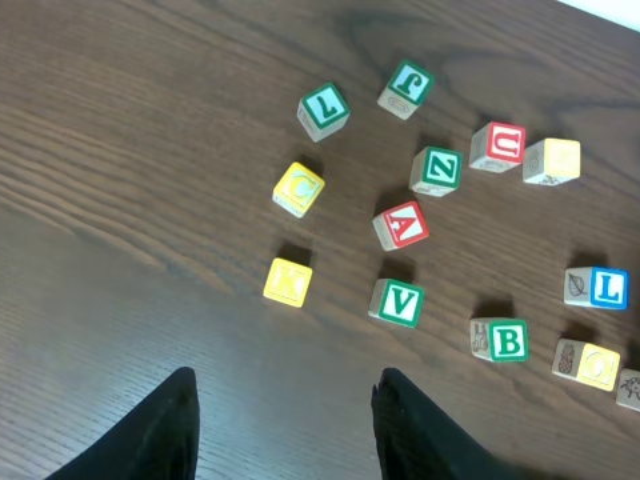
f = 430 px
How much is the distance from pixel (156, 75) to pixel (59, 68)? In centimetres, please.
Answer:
8.1 cm
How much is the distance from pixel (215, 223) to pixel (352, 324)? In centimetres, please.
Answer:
13.8 cm
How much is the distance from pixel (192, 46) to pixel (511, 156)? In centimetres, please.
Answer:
27.8 cm
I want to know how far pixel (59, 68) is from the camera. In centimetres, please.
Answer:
34.3 cm
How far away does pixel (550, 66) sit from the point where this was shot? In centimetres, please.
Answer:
40.6 cm
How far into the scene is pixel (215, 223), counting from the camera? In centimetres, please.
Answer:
34.7 cm
